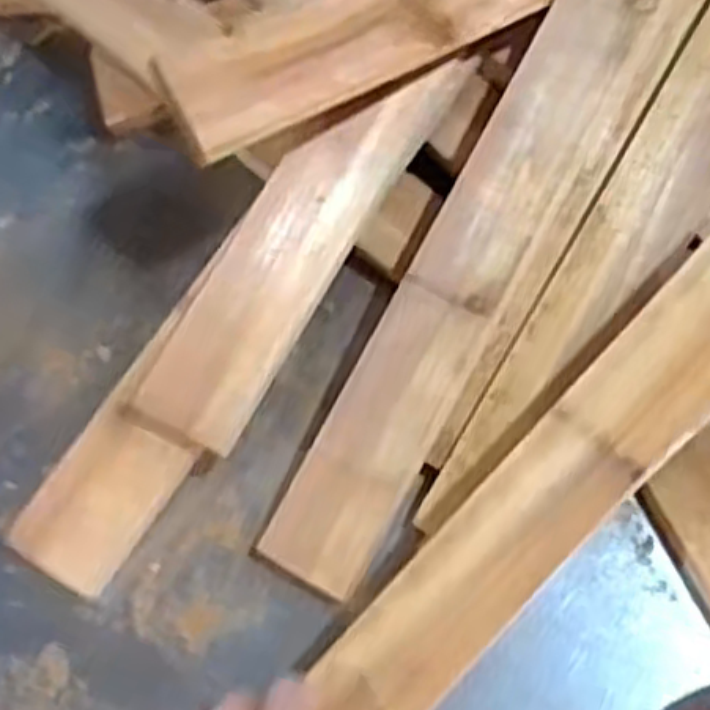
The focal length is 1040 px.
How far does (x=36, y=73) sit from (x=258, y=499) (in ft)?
1.223

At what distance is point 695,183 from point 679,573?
0.233 meters

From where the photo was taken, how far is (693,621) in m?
0.575

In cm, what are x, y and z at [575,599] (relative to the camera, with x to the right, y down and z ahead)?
(12.8, 14.3, 59.0)

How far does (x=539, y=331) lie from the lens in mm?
614

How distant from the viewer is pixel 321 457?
607mm

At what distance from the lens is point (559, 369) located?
602mm

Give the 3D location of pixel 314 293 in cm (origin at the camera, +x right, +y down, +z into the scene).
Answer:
(-2.3, -3.5, 62.3)

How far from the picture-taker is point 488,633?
517mm

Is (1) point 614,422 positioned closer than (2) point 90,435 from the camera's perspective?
Yes

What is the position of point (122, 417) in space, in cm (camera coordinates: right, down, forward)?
(-13.3, 3.7, 62.1)

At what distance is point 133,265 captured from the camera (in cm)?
72.6

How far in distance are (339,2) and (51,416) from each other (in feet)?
1.008

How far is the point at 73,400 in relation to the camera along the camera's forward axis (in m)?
0.683

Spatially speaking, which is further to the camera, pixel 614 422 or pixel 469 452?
pixel 469 452

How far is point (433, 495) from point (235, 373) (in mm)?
134

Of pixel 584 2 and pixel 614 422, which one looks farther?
pixel 584 2

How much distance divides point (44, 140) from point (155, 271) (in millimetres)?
135

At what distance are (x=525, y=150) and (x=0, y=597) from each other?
1.318 ft

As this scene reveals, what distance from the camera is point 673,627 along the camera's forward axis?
1.888 ft

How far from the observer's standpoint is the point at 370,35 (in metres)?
0.608
